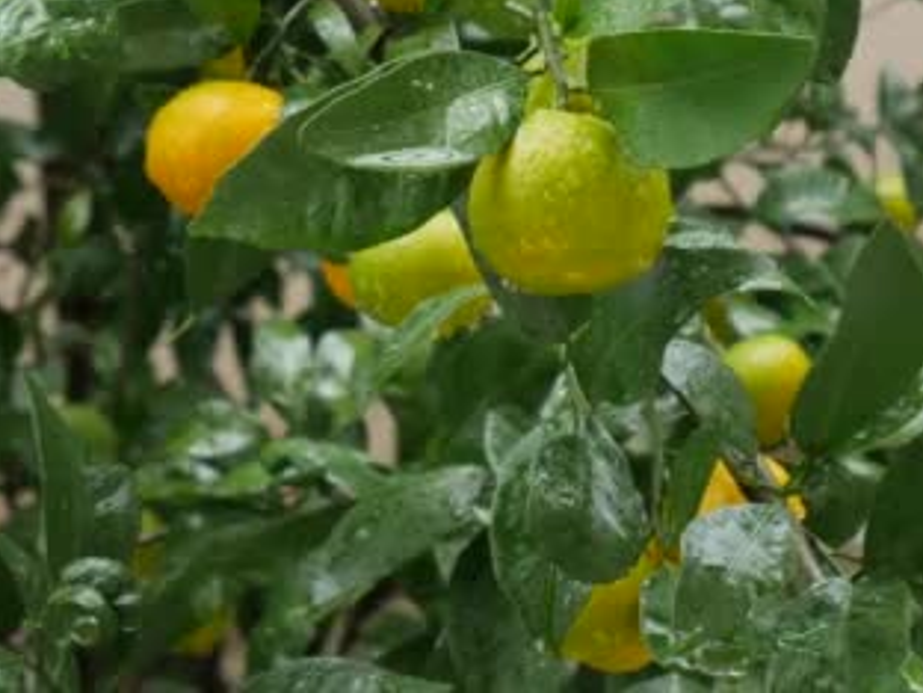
- Determine the distance from the spot at pixel (x=102, y=525) to the half-ripe green and yellow fruit near (x=569, y=208). Give it in cm. Number only.
= 32.0
- Checking: how far is the half-ripe green and yellow fruit near (x=569, y=208) from my camera right now? Give it in cm. Number only.
= 78.3
- How much distance separates the camera from the spot at pixel (x=575, y=256)? Give it in cm. Number only.
= 79.3
- I'd like the distance from the camera to the spot at pixel (x=102, y=525). Give it in cm. Number only.
= 105.1
